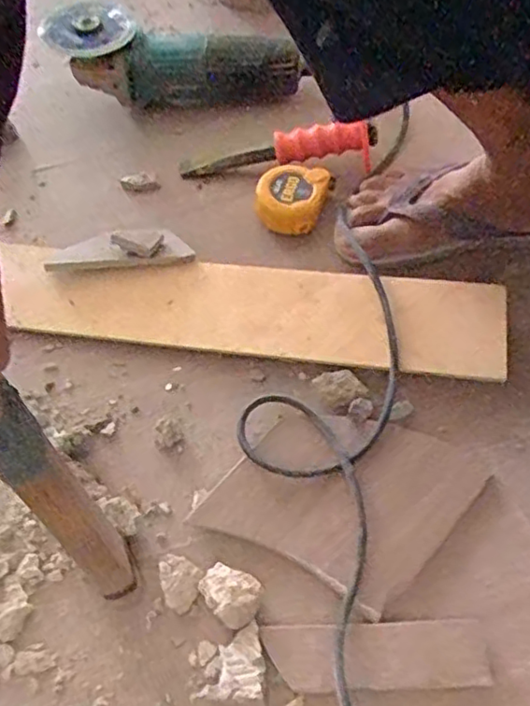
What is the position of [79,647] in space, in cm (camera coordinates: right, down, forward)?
(-12.7, 20.2, 41.7)

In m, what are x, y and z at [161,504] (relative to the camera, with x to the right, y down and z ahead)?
(-0.079, 0.115, 0.469)

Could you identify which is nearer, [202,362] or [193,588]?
[193,588]

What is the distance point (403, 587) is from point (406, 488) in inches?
2.85

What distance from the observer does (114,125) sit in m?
0.723

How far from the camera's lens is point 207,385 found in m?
0.524

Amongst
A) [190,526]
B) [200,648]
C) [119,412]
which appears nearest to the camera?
[200,648]

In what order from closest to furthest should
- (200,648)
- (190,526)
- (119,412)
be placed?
(200,648) < (190,526) < (119,412)

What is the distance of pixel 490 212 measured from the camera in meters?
0.561

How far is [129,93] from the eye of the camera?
2.360ft

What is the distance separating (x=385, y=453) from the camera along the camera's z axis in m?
0.474

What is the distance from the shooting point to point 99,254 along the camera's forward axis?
56.7cm

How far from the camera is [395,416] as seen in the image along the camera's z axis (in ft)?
1.607

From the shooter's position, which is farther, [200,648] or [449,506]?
[449,506]

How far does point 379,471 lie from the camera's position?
46.6 cm

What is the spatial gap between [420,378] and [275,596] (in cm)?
20.3

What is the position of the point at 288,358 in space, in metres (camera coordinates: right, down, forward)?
(0.019, 0.005, 0.529)

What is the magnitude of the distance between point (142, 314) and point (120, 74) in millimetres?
294

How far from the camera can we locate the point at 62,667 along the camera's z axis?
1.340 feet

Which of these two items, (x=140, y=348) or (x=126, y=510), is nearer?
(x=126, y=510)

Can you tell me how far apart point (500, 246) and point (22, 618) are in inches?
19.44

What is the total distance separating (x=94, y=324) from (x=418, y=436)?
0.287 metres

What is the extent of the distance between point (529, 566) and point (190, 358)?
0.305m
